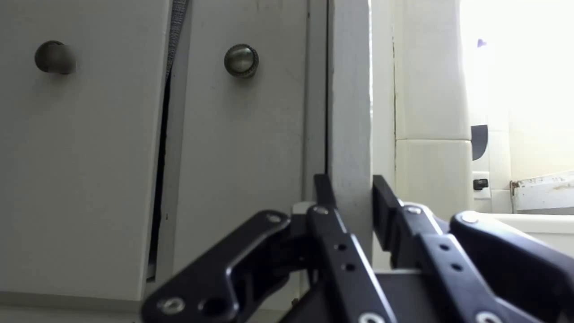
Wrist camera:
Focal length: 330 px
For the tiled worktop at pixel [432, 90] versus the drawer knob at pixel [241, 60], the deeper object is the tiled worktop.
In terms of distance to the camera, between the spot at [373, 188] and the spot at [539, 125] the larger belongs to the spot at [539, 125].
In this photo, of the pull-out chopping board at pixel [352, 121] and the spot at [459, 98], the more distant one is the spot at [459, 98].
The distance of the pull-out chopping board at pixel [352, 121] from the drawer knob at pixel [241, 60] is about 94 mm.
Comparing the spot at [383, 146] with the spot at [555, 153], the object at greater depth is the spot at [555, 153].
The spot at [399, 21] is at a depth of 326 mm.
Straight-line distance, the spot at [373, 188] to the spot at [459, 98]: 200 mm.
